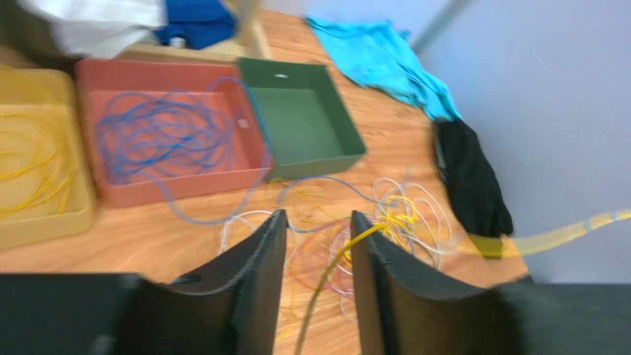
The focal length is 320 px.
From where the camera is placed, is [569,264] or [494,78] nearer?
[569,264]

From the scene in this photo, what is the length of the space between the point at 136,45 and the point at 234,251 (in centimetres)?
46.6

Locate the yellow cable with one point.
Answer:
[332,265]

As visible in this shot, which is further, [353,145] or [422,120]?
[422,120]

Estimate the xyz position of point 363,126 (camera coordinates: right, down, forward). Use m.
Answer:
(0.091, -0.112, 0.672)

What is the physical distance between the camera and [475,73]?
0.841 meters

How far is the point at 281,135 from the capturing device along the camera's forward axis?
0.554 meters

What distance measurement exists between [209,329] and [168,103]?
497mm

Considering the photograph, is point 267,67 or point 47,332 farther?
point 267,67

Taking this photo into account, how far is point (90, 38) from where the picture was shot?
37.6 cm

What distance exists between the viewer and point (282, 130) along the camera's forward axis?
56.0cm

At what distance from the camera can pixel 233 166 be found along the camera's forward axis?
1.562ft

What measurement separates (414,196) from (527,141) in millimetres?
343

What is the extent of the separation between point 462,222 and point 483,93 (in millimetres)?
373

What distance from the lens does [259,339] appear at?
0.084 meters

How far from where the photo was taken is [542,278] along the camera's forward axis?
73.7 cm

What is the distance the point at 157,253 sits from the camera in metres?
0.377

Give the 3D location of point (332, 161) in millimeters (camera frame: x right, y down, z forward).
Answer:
(19, -30, 511)
